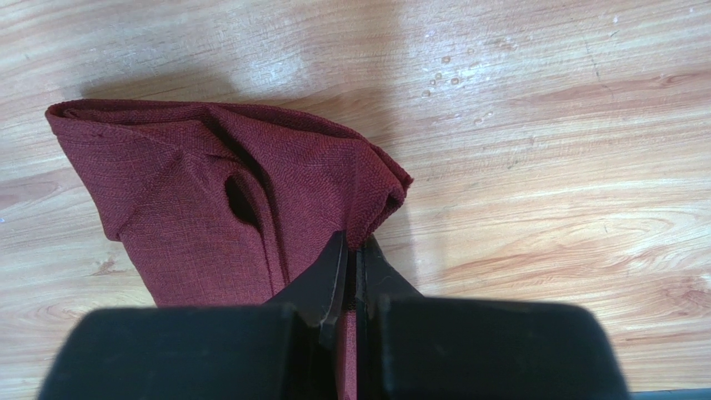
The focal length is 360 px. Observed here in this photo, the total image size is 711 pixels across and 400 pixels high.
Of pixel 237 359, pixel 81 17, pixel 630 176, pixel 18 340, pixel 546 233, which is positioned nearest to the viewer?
pixel 237 359

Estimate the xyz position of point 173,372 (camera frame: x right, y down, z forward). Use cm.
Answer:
(-1.5, 1.5, 3.1)

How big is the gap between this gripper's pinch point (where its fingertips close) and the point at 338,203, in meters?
0.017

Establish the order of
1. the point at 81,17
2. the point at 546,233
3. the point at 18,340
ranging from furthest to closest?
the point at 18,340, the point at 546,233, the point at 81,17

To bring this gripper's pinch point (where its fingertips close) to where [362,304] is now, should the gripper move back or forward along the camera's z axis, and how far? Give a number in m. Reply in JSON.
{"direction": "back", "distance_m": 0.072}

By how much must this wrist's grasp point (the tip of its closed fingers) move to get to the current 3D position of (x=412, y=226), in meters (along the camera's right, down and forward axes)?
(0.034, -0.002, 0.043)

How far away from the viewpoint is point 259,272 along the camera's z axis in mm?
197

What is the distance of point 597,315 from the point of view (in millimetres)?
227

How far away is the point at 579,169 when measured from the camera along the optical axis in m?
0.167

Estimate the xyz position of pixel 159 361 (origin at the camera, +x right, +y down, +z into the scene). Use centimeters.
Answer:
(-1.7, 1.4, 3.1)

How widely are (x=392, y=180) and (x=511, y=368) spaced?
0.106 m

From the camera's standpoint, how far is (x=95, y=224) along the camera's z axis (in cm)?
20.3

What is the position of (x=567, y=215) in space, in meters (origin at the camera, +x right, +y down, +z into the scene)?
(0.112, 0.008, 0.183)

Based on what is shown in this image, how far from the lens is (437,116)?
15.6 centimetres

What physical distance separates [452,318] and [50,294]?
306 mm

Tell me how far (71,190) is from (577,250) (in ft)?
0.910

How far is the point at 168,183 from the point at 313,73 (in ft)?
0.277

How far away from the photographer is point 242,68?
0.148 m

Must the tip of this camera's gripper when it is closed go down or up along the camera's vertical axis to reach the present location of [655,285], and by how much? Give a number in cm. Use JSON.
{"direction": "down", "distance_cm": 3.4}

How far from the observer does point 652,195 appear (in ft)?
0.569

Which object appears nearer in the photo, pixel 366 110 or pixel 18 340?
pixel 366 110

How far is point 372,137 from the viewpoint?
163 mm

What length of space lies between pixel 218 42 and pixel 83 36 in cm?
5.6

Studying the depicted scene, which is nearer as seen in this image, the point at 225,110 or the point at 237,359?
the point at 237,359

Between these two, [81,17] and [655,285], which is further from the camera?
[655,285]

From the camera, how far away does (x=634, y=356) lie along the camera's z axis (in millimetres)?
251

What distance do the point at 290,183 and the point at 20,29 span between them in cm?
12.4
